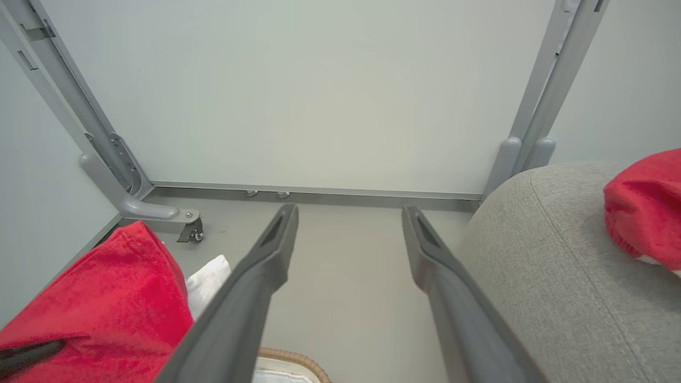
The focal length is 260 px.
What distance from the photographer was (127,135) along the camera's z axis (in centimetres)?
63.3

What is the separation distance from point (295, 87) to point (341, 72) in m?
0.10

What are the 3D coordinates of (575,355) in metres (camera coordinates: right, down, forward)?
(0.164, 0.115, 0.174)

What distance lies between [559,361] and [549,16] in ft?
1.57

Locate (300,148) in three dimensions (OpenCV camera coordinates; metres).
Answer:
(-0.091, -0.094, 0.600)

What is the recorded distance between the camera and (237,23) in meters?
0.45

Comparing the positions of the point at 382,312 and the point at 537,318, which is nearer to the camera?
the point at 537,318

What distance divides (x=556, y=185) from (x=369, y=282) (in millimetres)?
371

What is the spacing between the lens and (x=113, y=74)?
0.53 metres

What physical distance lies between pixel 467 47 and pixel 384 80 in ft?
0.48

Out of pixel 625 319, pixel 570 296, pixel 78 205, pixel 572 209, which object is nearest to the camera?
pixel 625 319

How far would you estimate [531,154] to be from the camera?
53.1 cm

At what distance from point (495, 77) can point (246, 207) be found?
2.147 ft

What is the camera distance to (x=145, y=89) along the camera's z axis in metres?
0.55

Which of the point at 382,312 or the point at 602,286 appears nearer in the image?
the point at 602,286

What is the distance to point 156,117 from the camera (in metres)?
0.59

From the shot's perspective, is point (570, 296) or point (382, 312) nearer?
point (570, 296)

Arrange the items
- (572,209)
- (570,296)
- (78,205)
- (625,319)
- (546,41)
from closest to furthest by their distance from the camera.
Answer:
(625,319)
(570,296)
(572,209)
(546,41)
(78,205)

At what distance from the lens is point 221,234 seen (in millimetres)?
661

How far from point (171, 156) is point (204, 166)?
0.09m

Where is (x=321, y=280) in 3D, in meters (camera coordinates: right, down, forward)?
(-0.040, 0.189, 0.547)

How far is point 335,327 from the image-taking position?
473mm

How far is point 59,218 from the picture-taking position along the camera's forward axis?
49.4 centimetres
